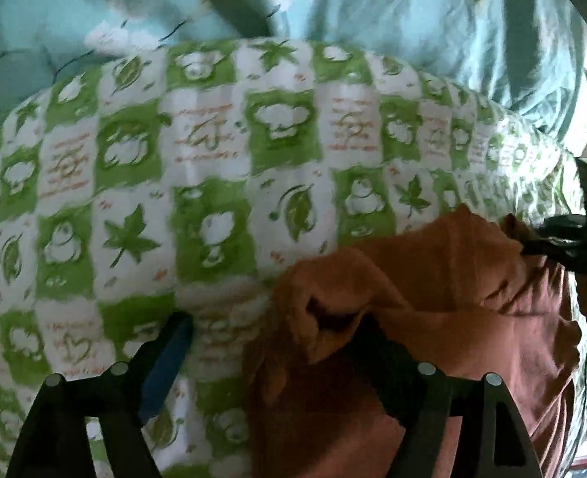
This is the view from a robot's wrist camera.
<question>Need depth of pixel (x=126, y=344) from the camera.
a) 0.06m
b) 0.11m
c) 0.21m
d) 0.39m</question>
<answer>b</answer>
<question>Looking at this photo, what's the depth of pixel (x=367, y=210)?
a) 0.05m
b) 0.17m
c) 0.11m
d) 0.08m</question>
<answer>b</answer>
<question>Could you estimate how far pixel (x=223, y=31) is from the camera?
a) 0.13m
b) 0.27m</question>
<answer>a</answer>
<question>Distance of pixel (x=223, y=31) relative to pixel (x=367, y=210)?
a) 0.33m
b) 0.16m
c) 0.70m</question>
<answer>b</answer>
<question>what is distance between pixel (x=132, y=242) and pixel (x=237, y=192)
a) 0.02m
b) 0.07m
c) 0.03m
d) 0.04m</question>
<answer>b</answer>
